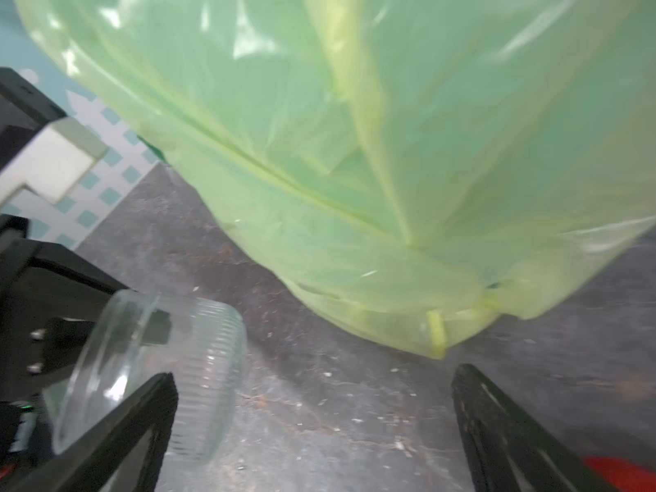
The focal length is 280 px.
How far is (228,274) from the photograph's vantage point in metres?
0.340

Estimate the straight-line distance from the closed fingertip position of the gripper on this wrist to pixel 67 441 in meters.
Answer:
0.119

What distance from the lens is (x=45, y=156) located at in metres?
0.108

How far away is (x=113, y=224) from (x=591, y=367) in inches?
25.30

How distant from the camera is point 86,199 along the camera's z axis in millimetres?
522

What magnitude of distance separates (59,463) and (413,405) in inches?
8.69

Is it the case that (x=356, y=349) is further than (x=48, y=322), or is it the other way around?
(x=356, y=349)

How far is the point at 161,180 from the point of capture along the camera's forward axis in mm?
495

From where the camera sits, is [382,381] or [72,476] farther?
[382,381]

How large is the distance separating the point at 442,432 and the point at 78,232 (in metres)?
0.692

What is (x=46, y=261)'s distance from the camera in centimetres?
13.4

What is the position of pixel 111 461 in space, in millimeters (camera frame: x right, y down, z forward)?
(-54, 50, 66)

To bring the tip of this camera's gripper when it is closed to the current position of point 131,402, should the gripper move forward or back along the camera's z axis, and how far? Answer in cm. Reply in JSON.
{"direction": "back", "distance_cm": 2.1}

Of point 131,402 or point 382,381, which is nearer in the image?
point 131,402

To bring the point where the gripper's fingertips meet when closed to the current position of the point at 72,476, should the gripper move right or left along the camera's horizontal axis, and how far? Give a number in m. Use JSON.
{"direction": "left", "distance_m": 0.048}

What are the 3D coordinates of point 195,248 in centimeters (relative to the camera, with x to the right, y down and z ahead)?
(-19.0, 0.3, 37.9)

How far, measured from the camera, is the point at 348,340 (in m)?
0.263

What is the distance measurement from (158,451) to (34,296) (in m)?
0.102

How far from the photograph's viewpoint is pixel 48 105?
11.1 cm

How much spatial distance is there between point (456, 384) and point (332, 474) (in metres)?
0.174

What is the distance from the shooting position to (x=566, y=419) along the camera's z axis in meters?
0.200

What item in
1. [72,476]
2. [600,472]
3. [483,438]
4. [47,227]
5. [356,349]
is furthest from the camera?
[47,227]

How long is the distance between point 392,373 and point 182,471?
204mm

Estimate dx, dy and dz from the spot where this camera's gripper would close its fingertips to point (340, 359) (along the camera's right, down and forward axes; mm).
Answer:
(18, 48, 159)

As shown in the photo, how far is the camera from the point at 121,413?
0.071 meters

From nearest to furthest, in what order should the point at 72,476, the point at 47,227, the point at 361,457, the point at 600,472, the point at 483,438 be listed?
the point at 72,476
the point at 483,438
the point at 600,472
the point at 361,457
the point at 47,227

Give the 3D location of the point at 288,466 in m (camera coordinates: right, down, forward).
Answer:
(-0.032, 0.166, 0.225)
